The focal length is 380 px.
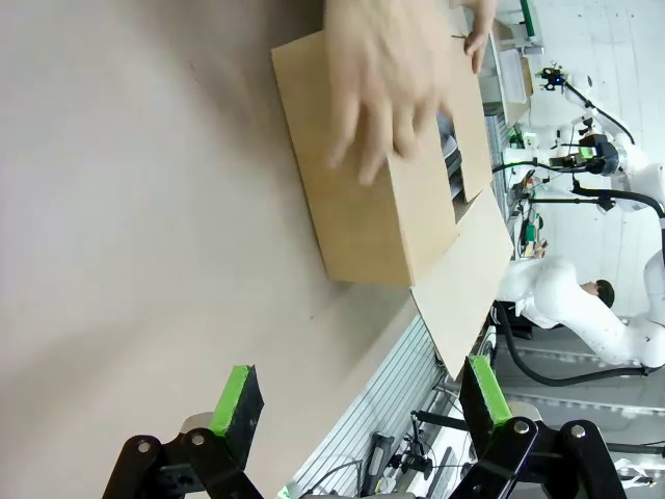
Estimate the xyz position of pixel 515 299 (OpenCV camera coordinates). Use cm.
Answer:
(49.4, 12.1, 93.3)

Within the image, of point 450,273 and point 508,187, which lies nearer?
point 450,273

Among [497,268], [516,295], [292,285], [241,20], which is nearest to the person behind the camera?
[241,20]

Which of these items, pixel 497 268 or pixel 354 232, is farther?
pixel 497 268

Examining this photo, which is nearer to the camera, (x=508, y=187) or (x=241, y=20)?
(x=241, y=20)

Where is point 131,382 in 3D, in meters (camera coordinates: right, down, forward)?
(-0.146, 0.092, 0.237)

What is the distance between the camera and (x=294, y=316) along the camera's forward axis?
37.5 cm

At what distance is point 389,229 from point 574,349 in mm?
3492

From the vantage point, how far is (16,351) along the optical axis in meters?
0.169

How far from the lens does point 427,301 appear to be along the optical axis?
14.79 inches

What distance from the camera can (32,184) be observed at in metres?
0.176

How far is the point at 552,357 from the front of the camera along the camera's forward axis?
300.5 cm

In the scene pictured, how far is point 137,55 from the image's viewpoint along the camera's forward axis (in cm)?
22.2

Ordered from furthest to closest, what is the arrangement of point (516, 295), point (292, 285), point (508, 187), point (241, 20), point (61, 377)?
point (508, 187) > point (516, 295) > point (292, 285) > point (241, 20) > point (61, 377)

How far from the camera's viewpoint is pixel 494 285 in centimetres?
51.5

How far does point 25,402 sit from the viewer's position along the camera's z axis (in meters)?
0.170

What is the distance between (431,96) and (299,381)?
304 mm

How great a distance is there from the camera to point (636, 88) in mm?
2051

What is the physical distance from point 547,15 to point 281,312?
3.254m

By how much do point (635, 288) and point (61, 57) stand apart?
12.829 ft

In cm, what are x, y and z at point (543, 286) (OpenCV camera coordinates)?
(52.7, 7.8, 84.0)

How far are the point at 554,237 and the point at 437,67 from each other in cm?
338.2

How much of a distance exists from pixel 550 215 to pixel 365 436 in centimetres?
294.9
